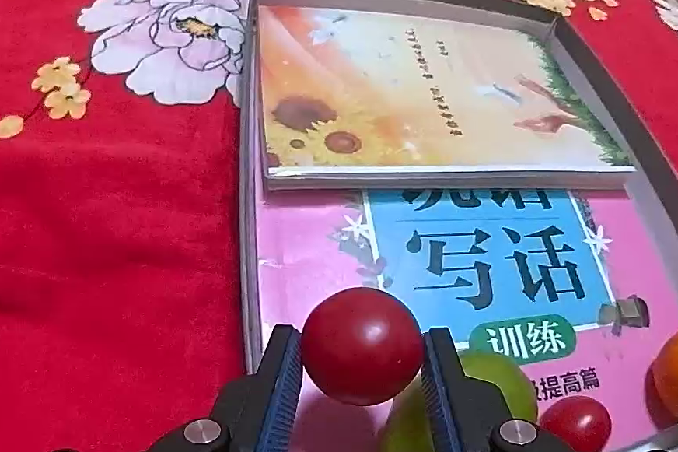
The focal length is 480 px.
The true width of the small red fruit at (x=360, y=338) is 3.0 centimeters.
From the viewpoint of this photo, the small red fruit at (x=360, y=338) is 11.2 centimeters away.
